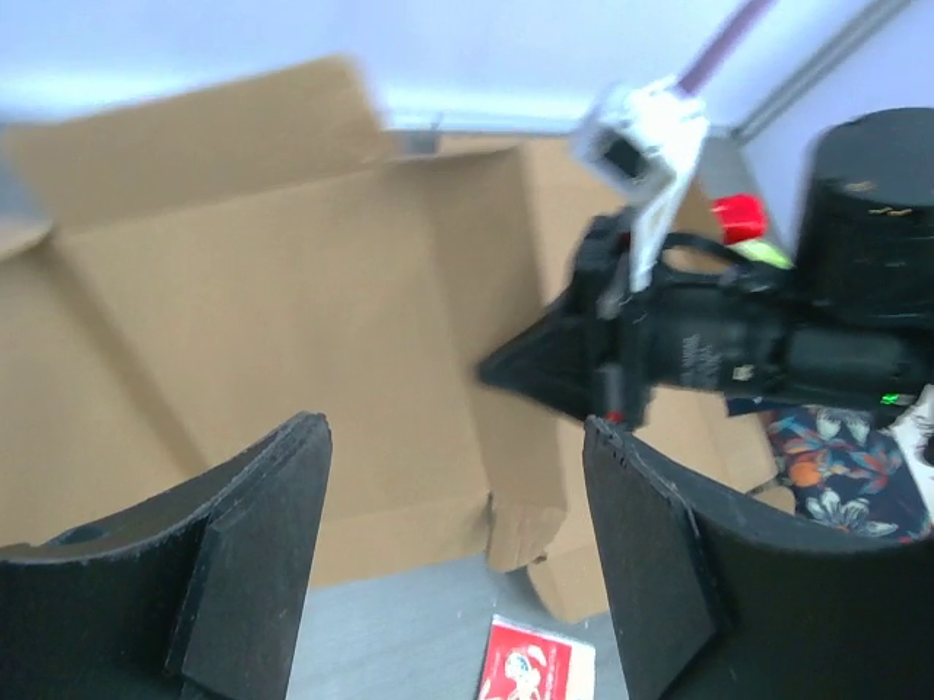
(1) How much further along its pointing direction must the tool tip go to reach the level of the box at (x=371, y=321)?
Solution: 144 millimetres
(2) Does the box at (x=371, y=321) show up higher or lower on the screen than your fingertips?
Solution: Higher
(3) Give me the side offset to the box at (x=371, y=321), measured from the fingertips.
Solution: Left 51 millimetres
